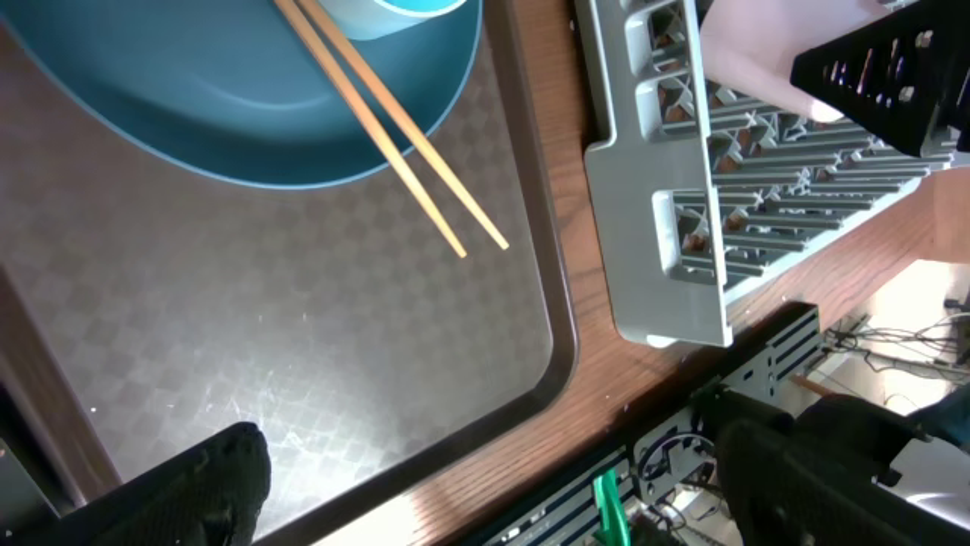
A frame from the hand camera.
Tell me the gap between the fingertips and the tray near <281, 310>. Round it. -> It's 21 cm.
For the fingers to point straight at the blue dish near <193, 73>, how much horizontal and vertical travel is needed? Round it. -> Shift it 14 cm to the left and 6 cm up.
Advance the TCP 8 cm along its approach direction: would it remain short of the blue dish? Yes or no? -> Yes
